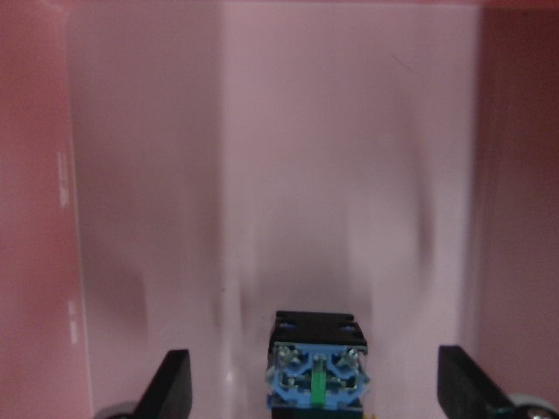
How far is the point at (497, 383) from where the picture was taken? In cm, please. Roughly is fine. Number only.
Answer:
17
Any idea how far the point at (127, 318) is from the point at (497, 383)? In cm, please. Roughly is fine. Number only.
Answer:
16
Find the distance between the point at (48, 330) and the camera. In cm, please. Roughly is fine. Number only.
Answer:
15
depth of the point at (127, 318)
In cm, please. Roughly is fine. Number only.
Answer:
17
